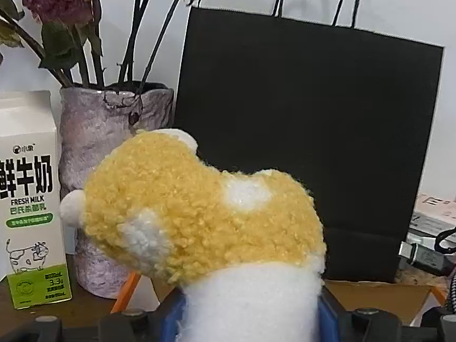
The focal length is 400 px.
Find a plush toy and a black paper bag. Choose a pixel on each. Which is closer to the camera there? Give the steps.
Plush toy: at (240, 242), depth ≈ 13.6 cm
Black paper bag: at (322, 103), depth ≈ 36.4 cm
Comparison: 13.6 < 36.4
Closer to the camera: plush toy
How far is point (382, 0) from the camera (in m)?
0.429
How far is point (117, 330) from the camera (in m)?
0.090
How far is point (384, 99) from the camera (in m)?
0.354
